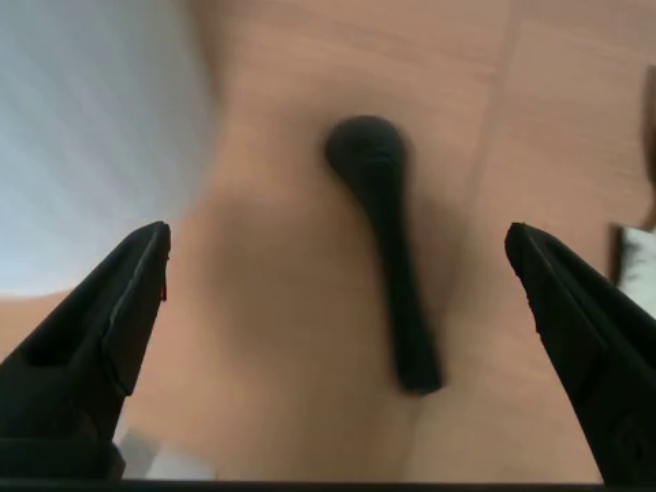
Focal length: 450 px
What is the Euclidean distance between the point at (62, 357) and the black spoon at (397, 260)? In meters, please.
0.16 meters.
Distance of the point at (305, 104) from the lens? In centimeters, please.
26 centimeters.
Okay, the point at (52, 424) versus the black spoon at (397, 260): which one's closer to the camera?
The point at (52, 424).
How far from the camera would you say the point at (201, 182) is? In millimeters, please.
236 millimeters.
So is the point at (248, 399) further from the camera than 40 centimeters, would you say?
No.
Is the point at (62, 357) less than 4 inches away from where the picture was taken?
Yes.
